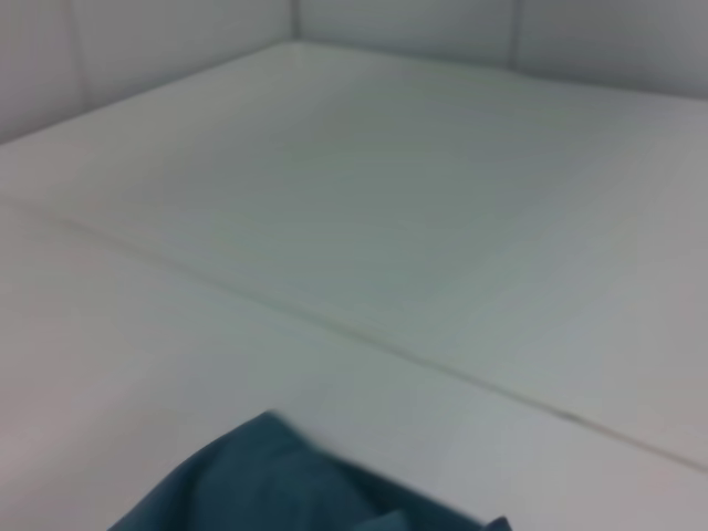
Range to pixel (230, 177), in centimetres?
65.6
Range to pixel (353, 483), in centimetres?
31.9
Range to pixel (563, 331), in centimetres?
43.0
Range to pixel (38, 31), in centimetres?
77.7
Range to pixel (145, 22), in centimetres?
88.2
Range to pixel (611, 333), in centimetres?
42.6
